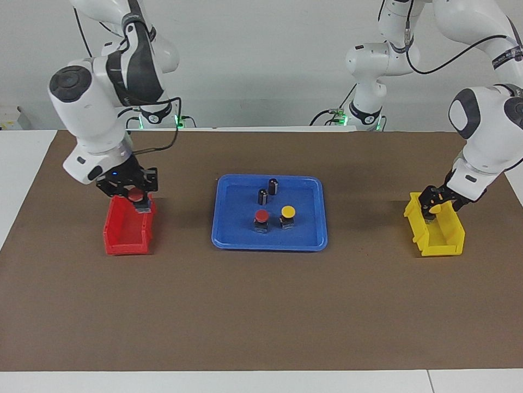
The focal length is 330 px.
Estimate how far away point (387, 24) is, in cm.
102.1
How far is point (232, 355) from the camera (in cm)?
80.2
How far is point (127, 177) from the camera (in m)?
0.704
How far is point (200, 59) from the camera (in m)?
1.681
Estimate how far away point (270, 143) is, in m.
1.211
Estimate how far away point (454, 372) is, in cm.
78.7
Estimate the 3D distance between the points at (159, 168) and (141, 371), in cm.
62.0
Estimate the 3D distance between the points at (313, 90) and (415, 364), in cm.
145.6
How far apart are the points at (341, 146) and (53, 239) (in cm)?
97.7
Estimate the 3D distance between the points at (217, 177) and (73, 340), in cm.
60.0
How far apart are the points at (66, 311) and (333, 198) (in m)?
0.817
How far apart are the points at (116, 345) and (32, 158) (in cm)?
73.0
